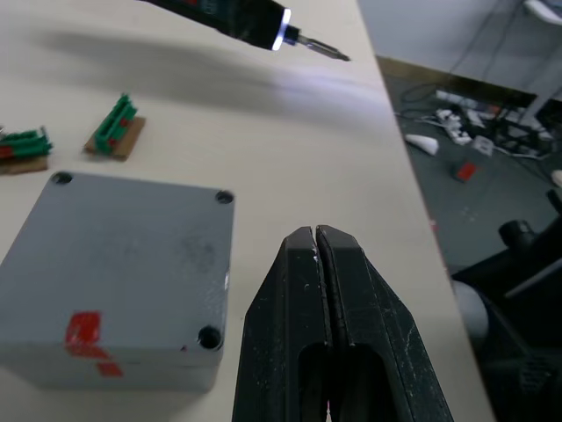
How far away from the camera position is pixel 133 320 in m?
0.107

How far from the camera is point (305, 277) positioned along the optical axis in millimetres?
69

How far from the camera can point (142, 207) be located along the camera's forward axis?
0.135 metres

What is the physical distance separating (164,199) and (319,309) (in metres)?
0.096

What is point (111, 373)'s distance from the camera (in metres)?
0.122

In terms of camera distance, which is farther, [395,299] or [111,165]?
[111,165]

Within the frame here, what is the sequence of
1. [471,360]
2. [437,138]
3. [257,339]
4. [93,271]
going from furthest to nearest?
[437,138] → [471,360] → [93,271] → [257,339]

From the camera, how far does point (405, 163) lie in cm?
27.3

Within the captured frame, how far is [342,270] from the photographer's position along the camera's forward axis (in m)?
0.070

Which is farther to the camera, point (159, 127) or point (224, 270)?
point (159, 127)

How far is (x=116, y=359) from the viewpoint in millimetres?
110

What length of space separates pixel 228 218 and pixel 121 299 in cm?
4.9

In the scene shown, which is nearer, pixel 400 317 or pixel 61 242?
pixel 400 317

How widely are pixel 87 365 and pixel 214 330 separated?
0.152 ft

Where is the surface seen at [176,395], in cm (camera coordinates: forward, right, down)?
(14.1, -4.3, 7.6)

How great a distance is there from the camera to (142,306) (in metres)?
0.110

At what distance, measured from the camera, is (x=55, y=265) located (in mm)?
113

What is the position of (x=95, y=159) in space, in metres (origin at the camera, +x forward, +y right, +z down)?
(0.211, -0.115, -0.031)

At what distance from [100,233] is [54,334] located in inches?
1.44

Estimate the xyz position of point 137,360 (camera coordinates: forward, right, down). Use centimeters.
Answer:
(11.1, -4.7, 4.9)

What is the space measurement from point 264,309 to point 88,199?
0.100 metres

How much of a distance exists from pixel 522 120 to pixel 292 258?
1.820 m

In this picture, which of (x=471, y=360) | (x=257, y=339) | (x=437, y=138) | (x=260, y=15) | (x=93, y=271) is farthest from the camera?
(x=437, y=138)
